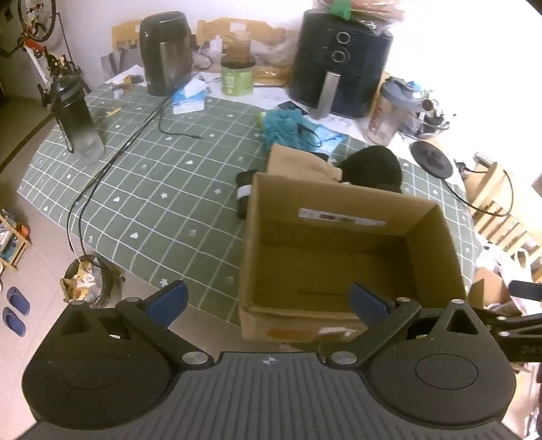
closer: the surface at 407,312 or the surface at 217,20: The surface at 407,312.
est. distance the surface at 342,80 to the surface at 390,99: 5.8 in.
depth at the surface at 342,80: 21.7 in.
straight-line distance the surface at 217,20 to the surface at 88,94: 23.9 in.
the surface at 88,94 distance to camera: 26.5 in.
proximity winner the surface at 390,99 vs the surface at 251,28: The surface at 390,99.
